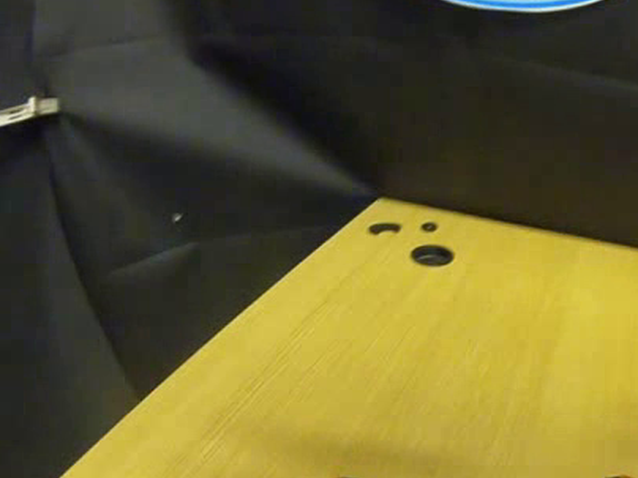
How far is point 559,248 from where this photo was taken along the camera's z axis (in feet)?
1.921

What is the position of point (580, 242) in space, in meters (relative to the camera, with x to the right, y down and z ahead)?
(0.338, 0.002, 0.595)

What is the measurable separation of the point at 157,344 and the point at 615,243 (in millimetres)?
684

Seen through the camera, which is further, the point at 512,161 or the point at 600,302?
the point at 512,161

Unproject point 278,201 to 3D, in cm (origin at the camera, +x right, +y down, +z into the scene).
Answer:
(-5.9, -6.0, 71.3)

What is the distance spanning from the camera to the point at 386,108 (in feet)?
1.953

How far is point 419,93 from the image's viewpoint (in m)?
0.563

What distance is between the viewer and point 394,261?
0.599 metres

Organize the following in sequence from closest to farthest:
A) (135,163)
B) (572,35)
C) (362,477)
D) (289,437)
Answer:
(362,477) < (289,437) < (572,35) < (135,163)

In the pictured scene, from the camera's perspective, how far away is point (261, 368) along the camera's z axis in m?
0.464

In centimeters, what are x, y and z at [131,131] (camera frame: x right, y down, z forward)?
(-26.8, -16.4, 65.6)

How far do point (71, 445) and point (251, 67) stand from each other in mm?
687

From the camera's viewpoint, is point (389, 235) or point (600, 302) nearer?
point (600, 302)

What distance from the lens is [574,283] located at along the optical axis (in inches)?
20.46

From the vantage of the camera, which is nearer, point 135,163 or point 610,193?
point 610,193

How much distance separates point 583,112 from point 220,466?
52.7cm

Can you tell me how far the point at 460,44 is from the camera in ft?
1.653

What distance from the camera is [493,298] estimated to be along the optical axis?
1.681ft

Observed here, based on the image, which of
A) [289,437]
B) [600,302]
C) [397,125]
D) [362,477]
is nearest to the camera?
[362,477]

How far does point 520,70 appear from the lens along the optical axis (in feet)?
1.595

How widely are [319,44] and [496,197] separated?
0.312 meters

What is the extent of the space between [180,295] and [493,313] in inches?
18.51

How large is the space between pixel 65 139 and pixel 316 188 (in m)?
0.370
